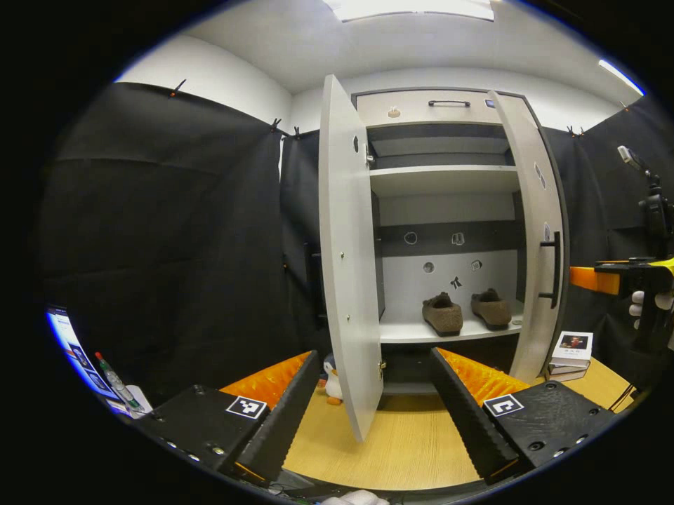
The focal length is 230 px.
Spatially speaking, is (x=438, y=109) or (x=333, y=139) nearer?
(x=333, y=139)

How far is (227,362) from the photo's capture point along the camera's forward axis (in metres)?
0.792

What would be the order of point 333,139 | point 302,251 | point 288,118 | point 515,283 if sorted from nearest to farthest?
point 333,139 → point 515,283 → point 302,251 → point 288,118

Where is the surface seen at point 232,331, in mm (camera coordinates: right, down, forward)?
(-475, 382, 863)

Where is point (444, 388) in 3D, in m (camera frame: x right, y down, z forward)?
(0.061, 0.096, 0.103)

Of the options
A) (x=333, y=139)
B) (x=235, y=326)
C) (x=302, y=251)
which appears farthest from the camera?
(x=302, y=251)

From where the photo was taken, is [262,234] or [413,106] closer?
[413,106]

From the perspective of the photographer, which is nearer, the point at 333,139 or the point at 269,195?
the point at 333,139

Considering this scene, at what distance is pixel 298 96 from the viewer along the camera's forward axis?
1.873 meters

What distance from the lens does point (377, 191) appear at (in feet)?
2.042

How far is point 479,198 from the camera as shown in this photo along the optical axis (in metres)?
0.620

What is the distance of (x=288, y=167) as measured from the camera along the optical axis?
126.0 centimetres

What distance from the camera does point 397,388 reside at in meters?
0.493

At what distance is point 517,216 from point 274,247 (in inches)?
43.68

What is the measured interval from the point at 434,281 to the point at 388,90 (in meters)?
0.706

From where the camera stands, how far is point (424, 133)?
50.2cm

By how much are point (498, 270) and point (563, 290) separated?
0.309 meters

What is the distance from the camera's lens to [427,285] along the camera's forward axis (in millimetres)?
687

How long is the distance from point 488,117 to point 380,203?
464 mm

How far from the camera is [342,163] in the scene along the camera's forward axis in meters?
0.317

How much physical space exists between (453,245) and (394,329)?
36.4cm

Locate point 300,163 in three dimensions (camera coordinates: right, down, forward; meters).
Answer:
(-0.235, -0.601, 1.241)

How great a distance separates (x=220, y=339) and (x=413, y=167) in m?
0.977
